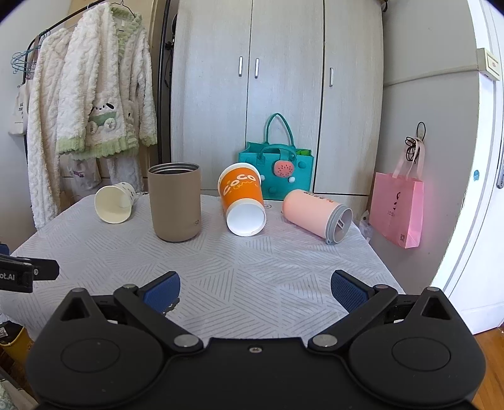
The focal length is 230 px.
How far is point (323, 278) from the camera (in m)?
0.272
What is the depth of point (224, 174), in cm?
43.2
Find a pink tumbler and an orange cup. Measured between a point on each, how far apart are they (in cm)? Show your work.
Pink tumbler: at (317, 216), depth ≈ 34.9 cm
Orange cup: at (242, 203), depth ≈ 33.3 cm
Offset in the image plane ≈ 11.5 cm
Depth offset = 34.9 - 33.3 = 1.6 cm
Total distance = sqrt(offset in the image plane^2 + depth offset^2) = sqrt(11.5^2 + 1.6^2) = 11.6 cm
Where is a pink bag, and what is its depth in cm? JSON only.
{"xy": [397, 211], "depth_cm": 84.3}
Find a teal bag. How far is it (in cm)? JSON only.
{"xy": [275, 170], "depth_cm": 87.7}
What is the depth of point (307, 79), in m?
0.940
